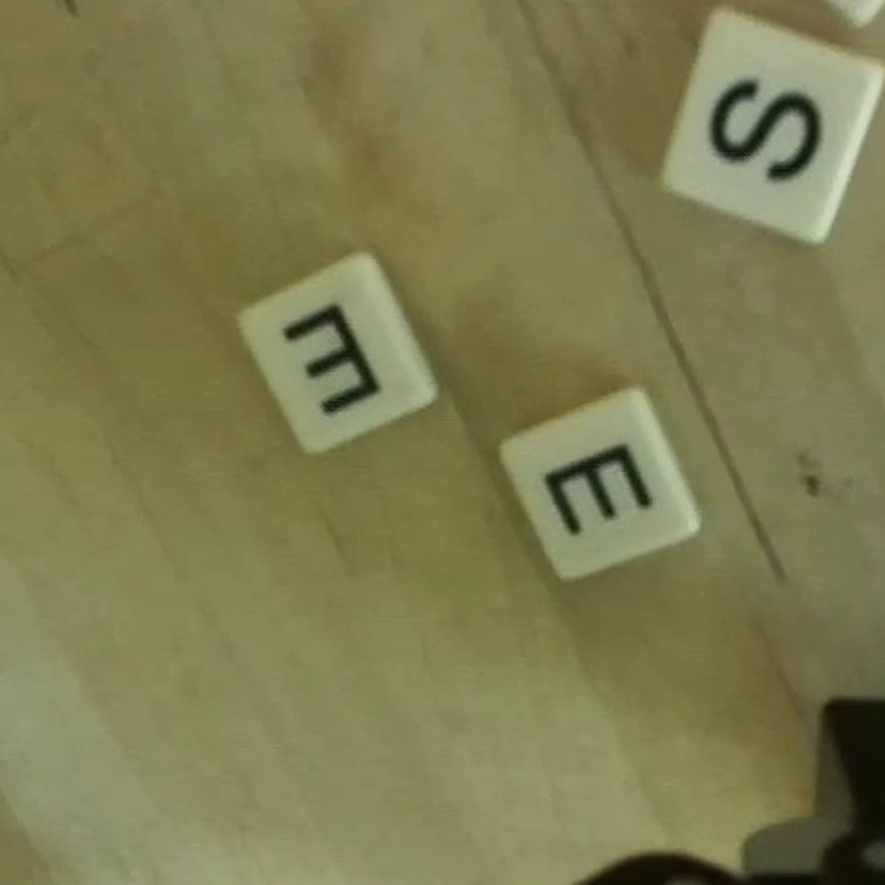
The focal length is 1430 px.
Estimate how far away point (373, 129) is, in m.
0.161
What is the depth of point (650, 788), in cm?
18.7
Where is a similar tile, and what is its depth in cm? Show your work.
Location: (338, 355)
Edge pixels: (300, 279), (375, 429)
Apparent size = sqrt((375 - 300)**2 + (429 - 279)**2) = 168 px
True size ~ 1.9 cm
Distance = focal length * true size / apparent size = 1430 * 1.9 / 168 = 16.2 cm
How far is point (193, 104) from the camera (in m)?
0.165
